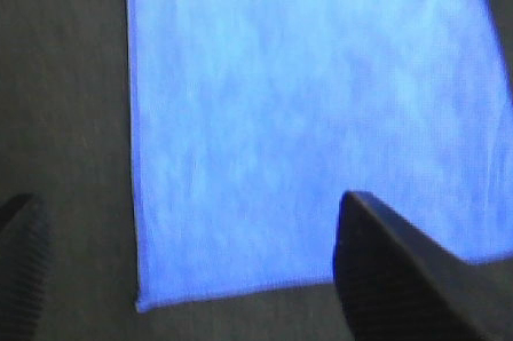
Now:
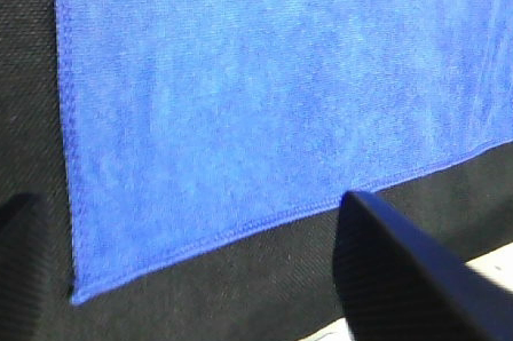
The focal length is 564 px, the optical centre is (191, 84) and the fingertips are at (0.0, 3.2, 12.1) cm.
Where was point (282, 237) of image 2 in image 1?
[304, 296]
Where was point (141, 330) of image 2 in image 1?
out of view
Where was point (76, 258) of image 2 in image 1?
[139, 275]
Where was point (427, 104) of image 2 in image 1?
[435, 205]
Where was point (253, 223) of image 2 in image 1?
[277, 278]
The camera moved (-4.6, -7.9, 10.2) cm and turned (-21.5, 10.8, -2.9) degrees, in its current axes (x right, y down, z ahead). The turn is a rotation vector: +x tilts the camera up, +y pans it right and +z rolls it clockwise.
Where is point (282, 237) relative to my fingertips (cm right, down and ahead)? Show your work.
Same point in image 1: (304, 296)
Lens distortion: small
Without the rotation = (304, 296) rotated by (21.5, -10.8, 2.9) degrees = (187, 75)
Disparity in y = 75 - 237 = -162 px
Pixels from centre = 75 - 84 = -9 px
Depth = (focal length * move down - pixels from centre * move ahead) / disparity = (564 * (-7.9) - (-9) * 10.2) / (-162) = (-4455.6 - (-91.8)) / (-162) = -4363.8 / (-162) = 26.9 cm
Right of the camera = (x - centre x) * depth / focal length = (282 - 191) * 26.9 / 564 = 4.3 cm
Down from the camera = (y - centre y) * depth / focal length = (237 - 84) * 26.9 / 564 = 7.3 cm
From the fingertips = (right, down, depth) - fingertips = (4.3, 7.3, 26.9) - (0.0, 3.2, 12.1) = (4.3, 4.1, 14.8) cm
Is that point where the fingertips would close? no
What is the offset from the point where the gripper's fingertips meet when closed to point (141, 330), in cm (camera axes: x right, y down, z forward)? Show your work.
Same point in image 1: out of view, so can't triangulate
Depth ~ 22.2 cm
Right of the camera = (x - centre x) * depth / focal length = (141 - 191) * 22.2 / 564 = -2.0 cm
Down from the camera = (y - centre y) * depth / focal length = (330 - 84) * 22.2 / 564 = 9.7 cm
From the fingertips = (right, down, depth) - fingertips = (-2.0, 9.7, 22.2) - (0.0, 3.2, 12.1) = (-2.0, 6.5, 10.1) cm
Is that point where the fingertips would close? no
